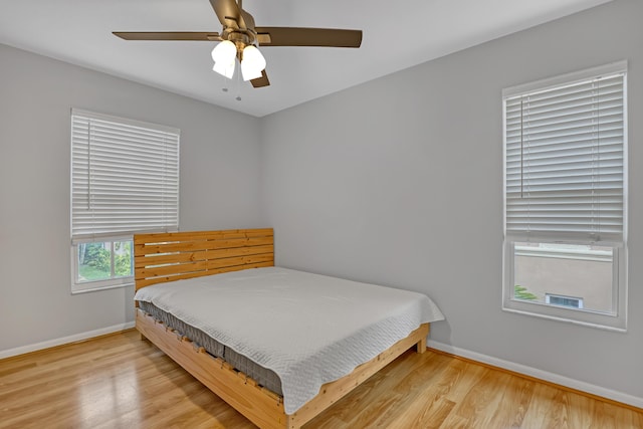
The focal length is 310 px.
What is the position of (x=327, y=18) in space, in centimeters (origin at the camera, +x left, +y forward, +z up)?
(-4, 211, 133)

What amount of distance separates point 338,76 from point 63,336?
3463 millimetres

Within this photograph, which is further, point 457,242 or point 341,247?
point 341,247

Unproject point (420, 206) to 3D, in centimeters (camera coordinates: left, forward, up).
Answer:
(-88, 275, 7)

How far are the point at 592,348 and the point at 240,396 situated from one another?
2230mm

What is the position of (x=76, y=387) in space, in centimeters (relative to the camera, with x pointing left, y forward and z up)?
(168, 213, -119)

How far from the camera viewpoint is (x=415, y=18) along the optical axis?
83.1 inches

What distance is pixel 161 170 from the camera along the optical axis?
3.36 metres

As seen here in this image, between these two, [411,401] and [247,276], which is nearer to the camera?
[411,401]

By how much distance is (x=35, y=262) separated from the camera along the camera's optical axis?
262 cm

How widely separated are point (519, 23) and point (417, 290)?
217cm

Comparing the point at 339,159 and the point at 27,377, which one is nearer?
the point at 27,377

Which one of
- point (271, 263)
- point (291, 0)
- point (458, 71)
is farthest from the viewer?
point (271, 263)

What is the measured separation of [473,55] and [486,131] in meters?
0.63

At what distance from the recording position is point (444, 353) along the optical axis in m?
2.63

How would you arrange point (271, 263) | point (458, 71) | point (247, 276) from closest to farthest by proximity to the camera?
point (458, 71) → point (247, 276) → point (271, 263)

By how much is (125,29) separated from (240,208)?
2270 millimetres

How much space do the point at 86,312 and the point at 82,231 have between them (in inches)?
30.0

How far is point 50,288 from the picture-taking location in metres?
2.69

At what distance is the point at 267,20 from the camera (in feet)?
7.06

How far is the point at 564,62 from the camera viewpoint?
6.87 ft

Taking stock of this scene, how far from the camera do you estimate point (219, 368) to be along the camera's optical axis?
1.87 m

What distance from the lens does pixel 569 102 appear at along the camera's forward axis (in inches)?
82.1
